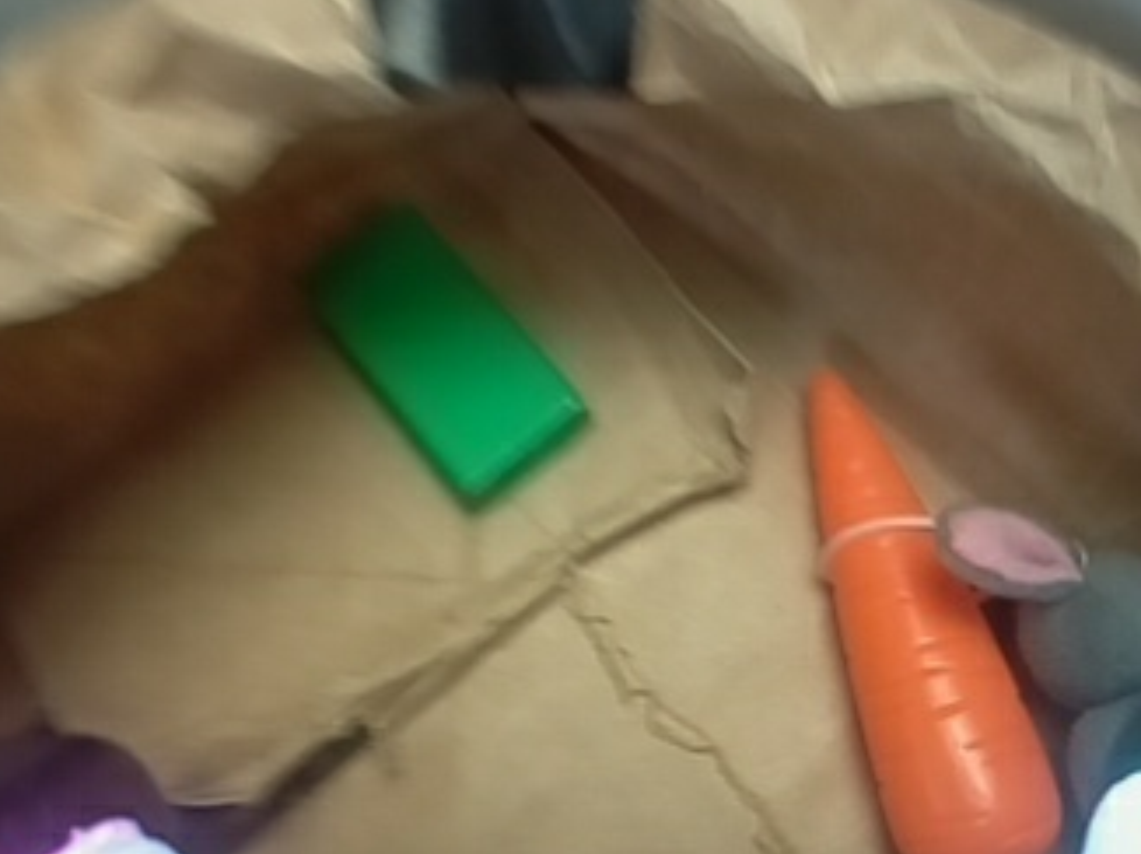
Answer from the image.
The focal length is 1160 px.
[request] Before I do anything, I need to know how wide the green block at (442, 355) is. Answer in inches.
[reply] 1.2
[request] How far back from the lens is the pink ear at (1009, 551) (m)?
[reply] 0.178
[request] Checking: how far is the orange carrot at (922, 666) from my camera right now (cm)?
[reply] 19.6
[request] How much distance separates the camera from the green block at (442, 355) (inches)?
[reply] 9.0
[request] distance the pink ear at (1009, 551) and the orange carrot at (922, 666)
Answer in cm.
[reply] 2.9
